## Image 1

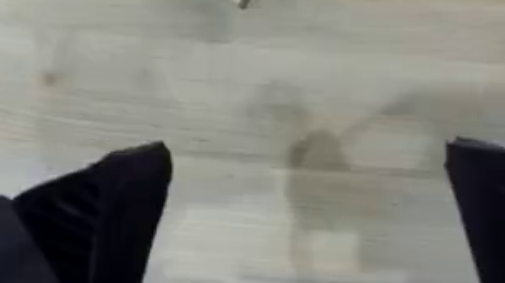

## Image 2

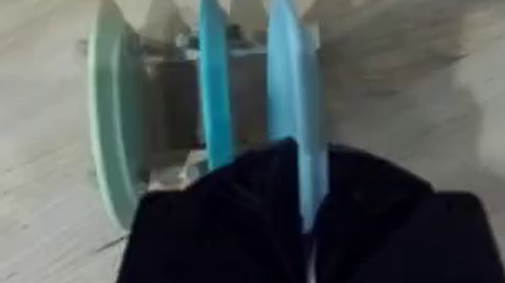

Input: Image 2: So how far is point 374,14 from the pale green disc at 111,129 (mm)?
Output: 173 mm.
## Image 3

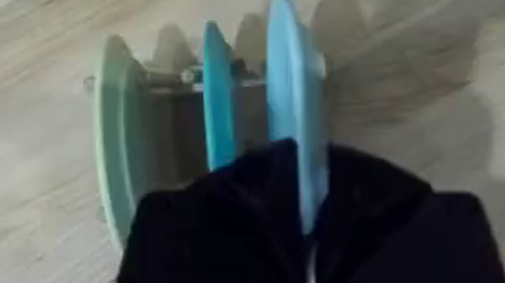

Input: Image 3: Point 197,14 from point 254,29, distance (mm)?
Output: 37 mm.
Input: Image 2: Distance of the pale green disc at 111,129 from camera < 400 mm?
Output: Yes.
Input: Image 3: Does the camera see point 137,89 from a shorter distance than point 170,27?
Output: Yes.
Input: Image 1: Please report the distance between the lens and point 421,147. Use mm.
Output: 456 mm.
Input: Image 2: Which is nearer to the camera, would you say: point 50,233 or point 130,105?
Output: Point 130,105.
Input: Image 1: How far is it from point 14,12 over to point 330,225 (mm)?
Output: 305 mm.
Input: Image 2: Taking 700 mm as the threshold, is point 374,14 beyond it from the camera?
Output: No.
